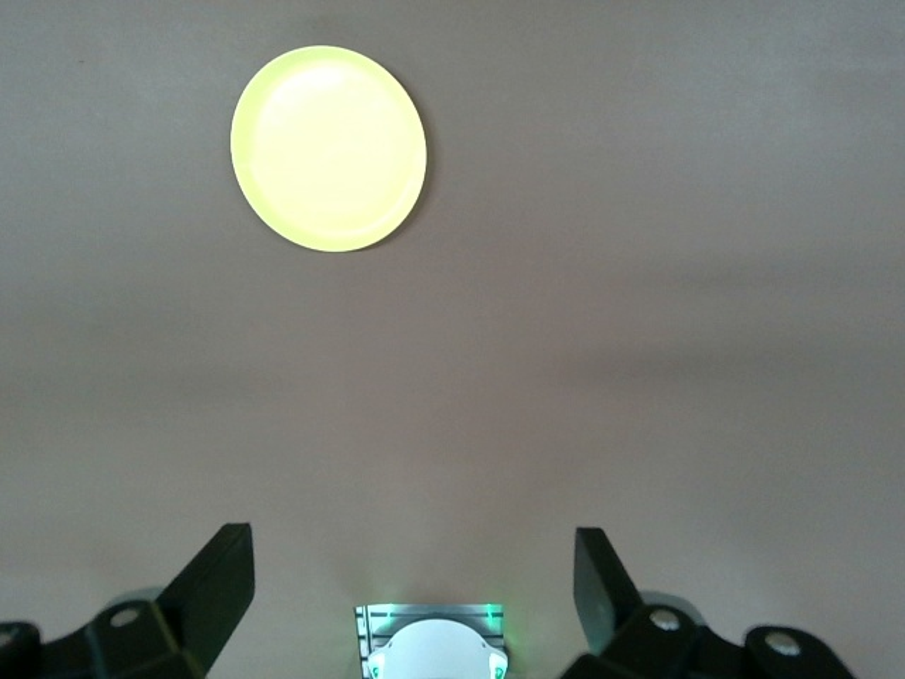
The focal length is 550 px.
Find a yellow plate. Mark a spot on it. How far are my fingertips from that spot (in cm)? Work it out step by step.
Where the fingertips would meet: pixel (420, 541), depth ~ 16.4 cm
Yellow plate: pixel (328, 144), depth ~ 53.2 cm
Ahead = object depth - fingertip depth = 53.2 - 16.4 = 36.8 cm
Right of the fingertips ~ -11.3 cm
Down from the fingertips ~ -25.2 cm
Distance = sqrt(ahead**2 + right**2 + down**2) = sqrt(36.8**2 + (-11.3)**2 + (-25.2)**2) = 46.0 cm
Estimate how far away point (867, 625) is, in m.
0.709
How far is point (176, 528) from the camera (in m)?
0.677
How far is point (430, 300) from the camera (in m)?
0.582
